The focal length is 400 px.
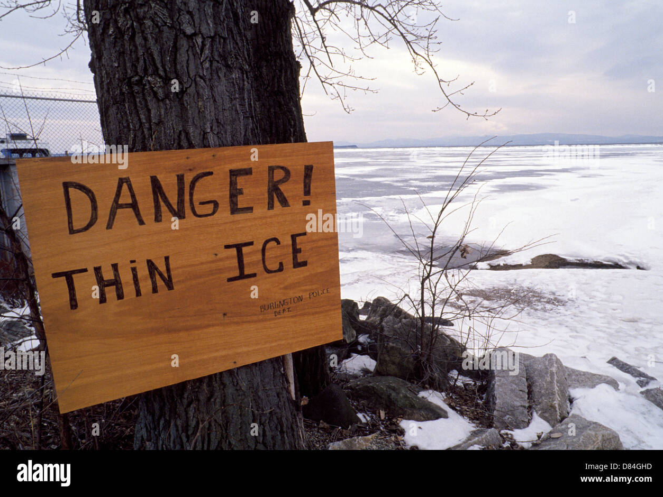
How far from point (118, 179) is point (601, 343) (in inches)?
209

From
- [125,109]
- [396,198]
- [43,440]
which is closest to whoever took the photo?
[125,109]

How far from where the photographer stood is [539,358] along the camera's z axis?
3780mm

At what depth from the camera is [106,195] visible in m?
1.50

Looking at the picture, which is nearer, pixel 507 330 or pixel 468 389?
pixel 468 389

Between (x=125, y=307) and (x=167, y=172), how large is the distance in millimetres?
557

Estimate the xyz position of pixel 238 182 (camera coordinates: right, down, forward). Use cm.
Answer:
(-39, -28, 169)

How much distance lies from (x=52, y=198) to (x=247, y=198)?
700 mm

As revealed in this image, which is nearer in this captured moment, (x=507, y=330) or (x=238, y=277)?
(x=238, y=277)

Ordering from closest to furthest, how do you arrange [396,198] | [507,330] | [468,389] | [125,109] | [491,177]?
[125,109], [468,389], [507,330], [396,198], [491,177]

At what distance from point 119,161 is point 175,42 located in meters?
0.57

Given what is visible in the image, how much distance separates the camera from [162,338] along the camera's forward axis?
1.62m

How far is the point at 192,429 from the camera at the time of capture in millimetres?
1818

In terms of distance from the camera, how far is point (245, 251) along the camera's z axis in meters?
1.72

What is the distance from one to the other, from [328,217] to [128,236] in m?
0.86

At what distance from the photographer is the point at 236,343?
175 cm

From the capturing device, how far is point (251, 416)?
190 cm

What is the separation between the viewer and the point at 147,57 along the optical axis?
1.65 m

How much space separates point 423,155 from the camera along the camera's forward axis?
6633 centimetres
